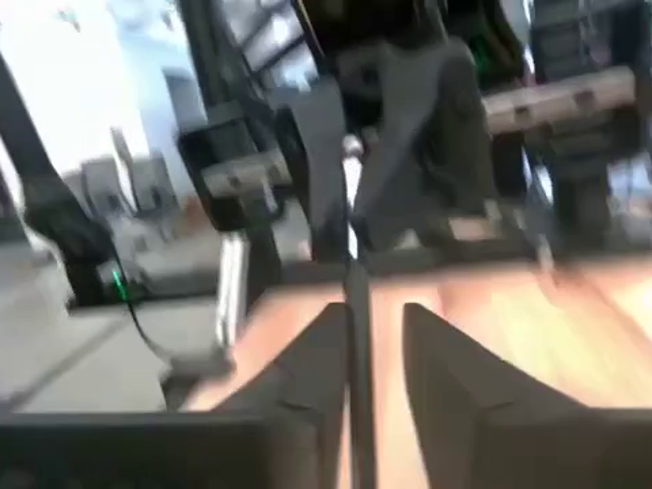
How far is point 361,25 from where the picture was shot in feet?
0.610

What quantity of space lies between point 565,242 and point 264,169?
0.364 m

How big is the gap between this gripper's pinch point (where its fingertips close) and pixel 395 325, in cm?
28.6

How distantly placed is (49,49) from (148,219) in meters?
1.641

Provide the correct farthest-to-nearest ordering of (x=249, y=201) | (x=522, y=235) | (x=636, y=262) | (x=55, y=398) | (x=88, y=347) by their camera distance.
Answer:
(x=88, y=347) > (x=55, y=398) > (x=522, y=235) > (x=636, y=262) > (x=249, y=201)

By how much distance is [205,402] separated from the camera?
13.01 inches

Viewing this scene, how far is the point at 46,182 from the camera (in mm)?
526

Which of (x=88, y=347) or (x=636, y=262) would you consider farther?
(x=88, y=347)

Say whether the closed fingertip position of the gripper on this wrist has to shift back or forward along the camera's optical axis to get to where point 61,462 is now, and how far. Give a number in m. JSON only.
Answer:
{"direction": "back", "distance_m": 0.073}

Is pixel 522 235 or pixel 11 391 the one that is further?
pixel 11 391

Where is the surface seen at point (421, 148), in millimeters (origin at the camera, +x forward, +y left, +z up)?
(157, -34, 34)

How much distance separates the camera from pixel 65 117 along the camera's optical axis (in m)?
3.928

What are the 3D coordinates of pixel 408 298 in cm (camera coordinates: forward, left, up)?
(43.7, -8.2, -5.3)

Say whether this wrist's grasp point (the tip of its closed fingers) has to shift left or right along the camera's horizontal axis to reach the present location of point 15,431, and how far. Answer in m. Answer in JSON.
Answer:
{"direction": "left", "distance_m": 0.037}

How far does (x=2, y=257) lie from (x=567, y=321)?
189.70 inches

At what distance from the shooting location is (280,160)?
200 millimetres

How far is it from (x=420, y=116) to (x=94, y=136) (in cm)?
458.5

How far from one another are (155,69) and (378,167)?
4.933m

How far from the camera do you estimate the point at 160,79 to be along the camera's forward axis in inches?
175.82

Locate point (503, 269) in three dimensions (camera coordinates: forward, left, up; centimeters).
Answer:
(45.7, -18.6, -2.6)

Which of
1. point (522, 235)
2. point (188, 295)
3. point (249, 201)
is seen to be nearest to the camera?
point (249, 201)

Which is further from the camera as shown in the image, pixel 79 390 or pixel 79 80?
pixel 79 80

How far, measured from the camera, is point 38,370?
225.9 centimetres

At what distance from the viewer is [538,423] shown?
54mm

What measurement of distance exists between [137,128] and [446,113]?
468.6cm

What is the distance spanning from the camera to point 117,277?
56.7 cm

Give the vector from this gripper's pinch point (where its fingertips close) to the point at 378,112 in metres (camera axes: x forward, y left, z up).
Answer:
(0.070, -0.008, 0.073)
